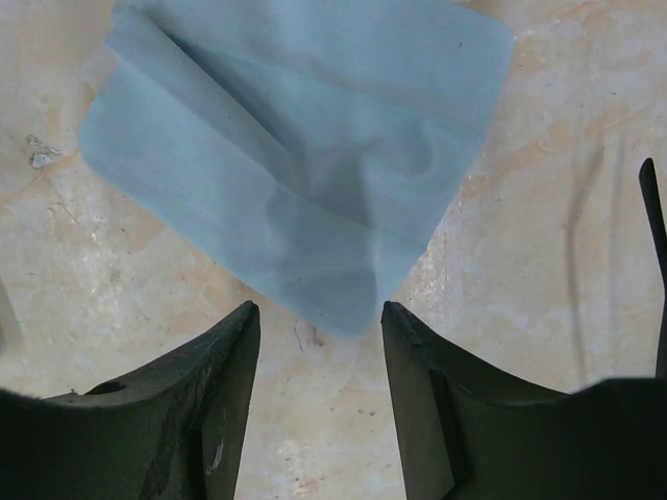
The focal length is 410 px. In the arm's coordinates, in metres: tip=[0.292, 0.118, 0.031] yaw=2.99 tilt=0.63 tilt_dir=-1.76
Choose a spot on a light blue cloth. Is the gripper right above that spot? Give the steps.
Light blue cloth: pixel (302, 157)
Spot straight below the gripper: (322, 291)
Gap right in the picture ≈ -0.007 m
Gap up in the picture ≈ 0.054 m
Picture right, in the arm's axes = (cos(yaw), sin(yaw)) = (cos(2.99), sin(2.99)) = (-0.989, 0.151)
Picture up, in the arm's axes = (-sin(yaw), cos(yaw)) = (-0.151, -0.989)
Move = gap right · picture right + gap up · picture up = -0.007 · (-0.989, 0.151) + 0.054 · (-0.151, -0.989) = (-0.001, -0.054) m
New position = tip + move = (0.292, 0.118) + (-0.001, -0.054) = (0.291, 0.064) m
Distance to move = √((-0.001)² + (-0.054)²) = 0.054 m
Lined up (within 0.02 m)? 0.054 ≥ 0.02, so no
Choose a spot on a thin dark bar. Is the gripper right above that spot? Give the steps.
Thin dark bar: pixel (652, 223)
Spot straight below the gripper: (322, 291)
Gap right in the picture ≈ 0.133 m
Gap up in the picture ≈ 0.029 m
Picture right, in the arm's axes = (cos(yaw), sin(yaw)) = (cos(2.99), sin(2.99)) = (-0.989, 0.151)
Picture up, in the arm's axes = (-sin(yaw), cos(yaw)) = (-0.151, -0.989)
Move = gap right · picture right + gap up · picture up = 0.133 · (-0.989, 0.151) + 0.029 · (-0.151, -0.989) = (-0.136, -0.009) m
New position = tip + move = (0.292, 0.118) + (-0.136, -0.009) = (0.156, 0.109) m
Distance to move = √((-0.136)² + (-0.009)²) = 0.136 m
Lined up (within 0.02 m)? 0.136 ≥ 0.02, so no
